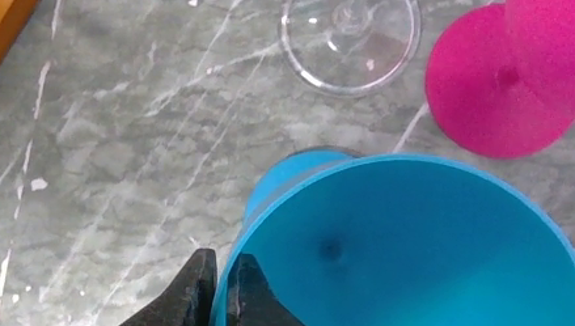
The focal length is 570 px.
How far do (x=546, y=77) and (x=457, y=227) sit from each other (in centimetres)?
5.2

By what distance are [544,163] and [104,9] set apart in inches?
9.03

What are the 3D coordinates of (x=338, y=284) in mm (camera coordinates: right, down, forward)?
(16, 40, 185)

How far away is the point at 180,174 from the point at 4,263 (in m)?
0.103

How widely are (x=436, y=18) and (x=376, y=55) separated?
0.034 meters

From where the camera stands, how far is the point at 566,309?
120 mm

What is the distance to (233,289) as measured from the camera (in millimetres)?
113

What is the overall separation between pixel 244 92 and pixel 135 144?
61 millimetres

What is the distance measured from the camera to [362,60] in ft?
0.932

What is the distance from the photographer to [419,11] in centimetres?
28.5

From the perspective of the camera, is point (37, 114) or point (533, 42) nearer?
point (533, 42)

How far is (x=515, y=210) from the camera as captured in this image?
0.402 ft

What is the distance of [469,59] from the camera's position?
281 mm

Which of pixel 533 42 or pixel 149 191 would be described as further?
pixel 149 191

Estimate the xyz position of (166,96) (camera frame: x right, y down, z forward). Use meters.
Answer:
(-0.061, -0.033, 0.284)

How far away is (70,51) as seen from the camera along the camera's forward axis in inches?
11.25

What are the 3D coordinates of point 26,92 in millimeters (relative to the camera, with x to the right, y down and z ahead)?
(-134, -36, 285)

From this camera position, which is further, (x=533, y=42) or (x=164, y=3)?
(x=164, y=3)

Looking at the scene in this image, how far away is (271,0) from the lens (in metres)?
0.286

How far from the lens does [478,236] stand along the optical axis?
0.453 ft

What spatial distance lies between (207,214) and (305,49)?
0.095 metres
